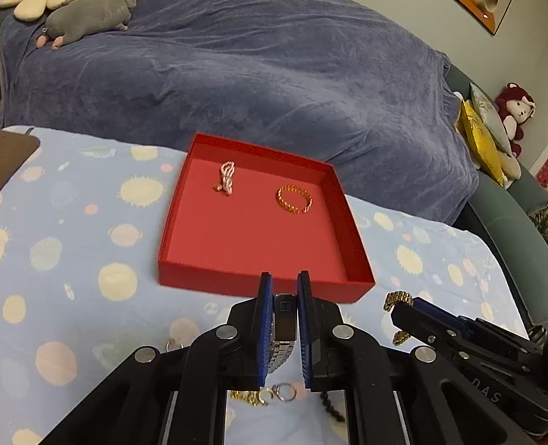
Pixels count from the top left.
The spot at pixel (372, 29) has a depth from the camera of 1055mm.
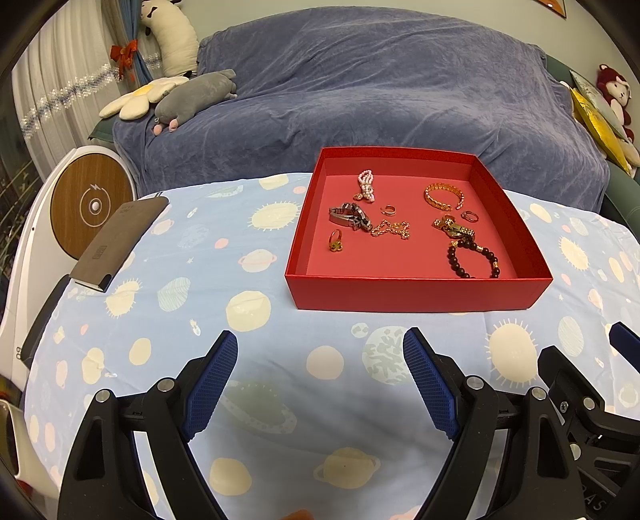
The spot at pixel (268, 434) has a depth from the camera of 152mm.
